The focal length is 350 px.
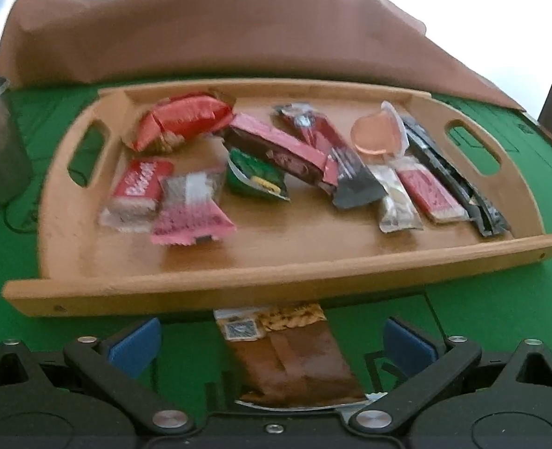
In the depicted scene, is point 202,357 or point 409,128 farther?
point 409,128

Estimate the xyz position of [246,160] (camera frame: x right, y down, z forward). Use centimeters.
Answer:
(-1.9, -4.1, 22.0)

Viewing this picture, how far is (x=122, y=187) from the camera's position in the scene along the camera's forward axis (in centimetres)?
21.4

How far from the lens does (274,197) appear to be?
0.212 m

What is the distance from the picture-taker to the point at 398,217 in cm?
21.0

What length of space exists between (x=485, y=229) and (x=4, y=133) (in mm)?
365

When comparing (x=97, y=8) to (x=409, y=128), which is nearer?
(x=409, y=128)

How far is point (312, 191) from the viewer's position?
0.785 feet

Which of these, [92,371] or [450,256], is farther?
[450,256]

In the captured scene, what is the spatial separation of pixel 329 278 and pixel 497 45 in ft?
4.015

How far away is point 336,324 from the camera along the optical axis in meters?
0.177

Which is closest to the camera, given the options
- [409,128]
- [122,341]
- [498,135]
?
[122,341]

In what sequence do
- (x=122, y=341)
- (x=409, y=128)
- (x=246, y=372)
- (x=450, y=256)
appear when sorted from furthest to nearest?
1. (x=409, y=128)
2. (x=450, y=256)
3. (x=246, y=372)
4. (x=122, y=341)

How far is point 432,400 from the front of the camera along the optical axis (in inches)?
2.53

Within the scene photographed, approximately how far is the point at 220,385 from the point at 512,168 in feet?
0.912

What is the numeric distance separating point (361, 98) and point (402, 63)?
15.0 cm

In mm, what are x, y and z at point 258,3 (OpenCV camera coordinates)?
(-25, -323, 434)

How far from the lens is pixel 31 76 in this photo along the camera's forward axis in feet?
1.207

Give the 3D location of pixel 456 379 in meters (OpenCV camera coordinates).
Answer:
(0.044, 0.038, 0.071)

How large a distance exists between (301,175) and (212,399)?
144 mm

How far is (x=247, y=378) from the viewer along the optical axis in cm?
14.8

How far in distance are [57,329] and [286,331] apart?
0.124m

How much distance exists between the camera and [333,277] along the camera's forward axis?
0.166 meters
